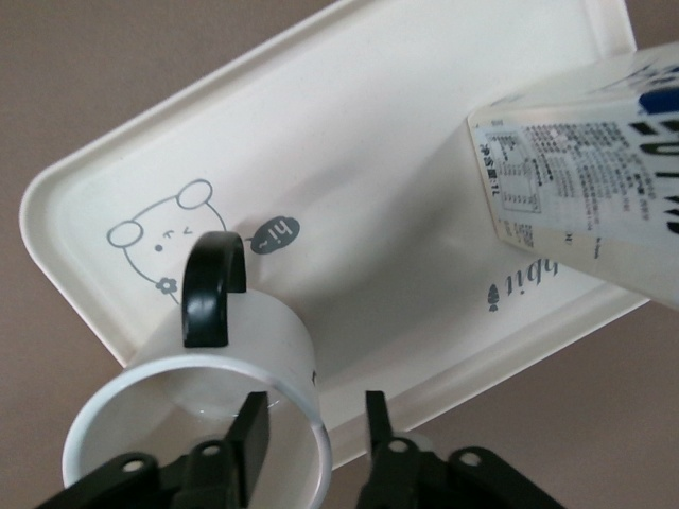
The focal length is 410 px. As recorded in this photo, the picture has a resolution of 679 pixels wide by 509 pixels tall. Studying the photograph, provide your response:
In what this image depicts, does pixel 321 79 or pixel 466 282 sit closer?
pixel 321 79

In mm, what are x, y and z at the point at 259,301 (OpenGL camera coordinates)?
(-42, -21, -207)

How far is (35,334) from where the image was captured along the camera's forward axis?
0.22 metres

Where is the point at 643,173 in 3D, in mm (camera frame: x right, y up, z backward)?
(95, 27, -129)

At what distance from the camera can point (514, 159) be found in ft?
0.62

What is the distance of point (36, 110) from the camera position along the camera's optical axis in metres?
0.19

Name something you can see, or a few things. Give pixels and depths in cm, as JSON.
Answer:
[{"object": "cup", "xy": [202, 423], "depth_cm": 21.7}]

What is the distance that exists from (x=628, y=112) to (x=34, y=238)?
0.25 meters

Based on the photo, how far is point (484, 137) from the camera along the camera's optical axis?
20.2 centimetres

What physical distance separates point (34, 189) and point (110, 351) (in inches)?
3.54

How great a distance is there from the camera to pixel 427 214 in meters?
0.23

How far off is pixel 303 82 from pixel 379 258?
98mm

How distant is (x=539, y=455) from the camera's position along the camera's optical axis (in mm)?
280

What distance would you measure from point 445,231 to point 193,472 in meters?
0.17

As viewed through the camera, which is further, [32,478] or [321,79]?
[32,478]

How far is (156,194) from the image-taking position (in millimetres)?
205

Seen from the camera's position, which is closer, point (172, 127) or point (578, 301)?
point (172, 127)

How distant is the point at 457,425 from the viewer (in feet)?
0.87
